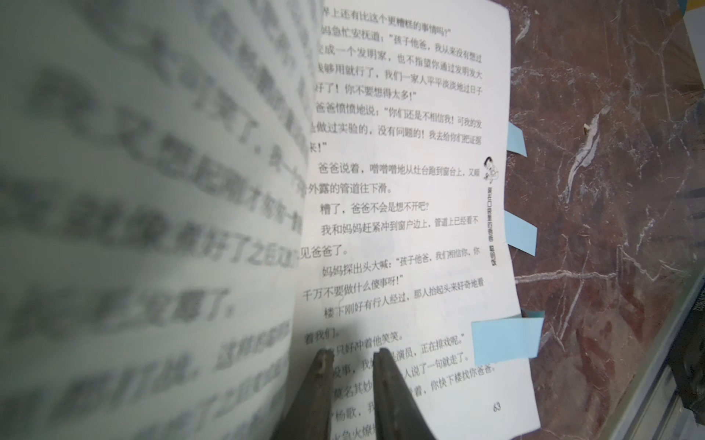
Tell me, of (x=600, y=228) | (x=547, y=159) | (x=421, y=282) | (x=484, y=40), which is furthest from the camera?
(x=600, y=228)

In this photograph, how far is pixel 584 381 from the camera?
0.599 ft

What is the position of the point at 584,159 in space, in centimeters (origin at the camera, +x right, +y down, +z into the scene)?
(20.0, -4.8, 21.2)

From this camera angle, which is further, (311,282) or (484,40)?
(484,40)

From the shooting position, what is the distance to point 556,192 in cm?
19.1

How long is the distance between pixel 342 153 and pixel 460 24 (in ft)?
0.32

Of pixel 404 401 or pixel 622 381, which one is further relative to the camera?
pixel 622 381

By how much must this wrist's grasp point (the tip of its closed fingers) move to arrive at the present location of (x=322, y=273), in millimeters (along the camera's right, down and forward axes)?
(-11, -31, 1)

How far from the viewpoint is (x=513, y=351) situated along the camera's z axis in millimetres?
131

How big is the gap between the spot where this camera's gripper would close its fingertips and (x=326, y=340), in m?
0.01

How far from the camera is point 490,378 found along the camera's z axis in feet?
0.40

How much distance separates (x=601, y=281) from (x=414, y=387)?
206 mm

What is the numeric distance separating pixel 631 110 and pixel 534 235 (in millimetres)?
219

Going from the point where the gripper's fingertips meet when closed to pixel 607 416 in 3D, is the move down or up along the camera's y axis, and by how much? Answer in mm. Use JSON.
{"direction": "down", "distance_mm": 93}

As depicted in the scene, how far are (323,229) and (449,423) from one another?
0.335ft

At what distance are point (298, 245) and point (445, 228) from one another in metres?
0.07

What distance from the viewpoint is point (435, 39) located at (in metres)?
0.12

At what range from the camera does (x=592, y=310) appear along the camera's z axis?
0.642 ft

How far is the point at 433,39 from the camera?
12.4 cm

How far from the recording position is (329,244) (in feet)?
0.32

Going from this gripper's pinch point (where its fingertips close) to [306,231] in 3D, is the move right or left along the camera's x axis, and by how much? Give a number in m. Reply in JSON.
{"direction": "left", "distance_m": 0.017}

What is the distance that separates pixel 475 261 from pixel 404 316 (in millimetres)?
50

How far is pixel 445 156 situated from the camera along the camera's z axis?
124 millimetres

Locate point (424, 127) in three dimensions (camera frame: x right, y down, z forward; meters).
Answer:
(0.035, -0.042, 0.119)

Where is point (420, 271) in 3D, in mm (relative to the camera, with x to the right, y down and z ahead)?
(32, 23, 116)

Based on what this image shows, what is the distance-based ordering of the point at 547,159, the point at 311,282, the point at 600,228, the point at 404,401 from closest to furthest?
1. the point at 404,401
2. the point at 311,282
3. the point at 547,159
4. the point at 600,228

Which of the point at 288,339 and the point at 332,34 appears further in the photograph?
the point at 332,34
